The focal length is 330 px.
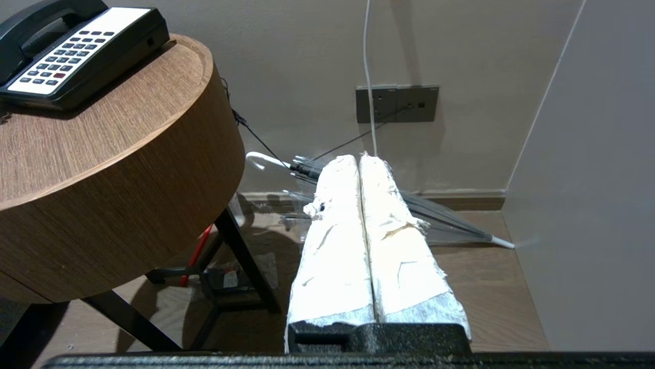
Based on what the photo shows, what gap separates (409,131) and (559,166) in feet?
0.996

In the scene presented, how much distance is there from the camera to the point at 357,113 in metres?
0.736

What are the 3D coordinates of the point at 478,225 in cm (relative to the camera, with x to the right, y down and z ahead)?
(40.4, 10.7, 88.7)

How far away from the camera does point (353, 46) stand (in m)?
0.618

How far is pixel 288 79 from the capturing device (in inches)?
26.99

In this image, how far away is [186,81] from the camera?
1.328 feet

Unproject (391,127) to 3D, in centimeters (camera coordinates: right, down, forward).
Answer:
(14.4, -13.4, 76.1)

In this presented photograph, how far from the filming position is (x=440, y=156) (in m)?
0.814

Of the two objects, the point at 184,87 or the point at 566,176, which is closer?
the point at 184,87

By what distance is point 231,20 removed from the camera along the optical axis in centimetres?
60.1

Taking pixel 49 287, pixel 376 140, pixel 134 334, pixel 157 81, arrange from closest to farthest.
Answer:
pixel 49 287 < pixel 157 81 < pixel 134 334 < pixel 376 140

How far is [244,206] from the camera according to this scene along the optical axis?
0.987m

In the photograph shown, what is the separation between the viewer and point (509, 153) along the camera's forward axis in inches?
30.87

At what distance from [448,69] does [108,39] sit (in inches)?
22.08

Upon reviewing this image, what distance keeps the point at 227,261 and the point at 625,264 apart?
0.817 meters

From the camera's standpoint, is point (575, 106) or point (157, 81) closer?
point (157, 81)

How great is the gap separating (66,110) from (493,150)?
0.807 metres
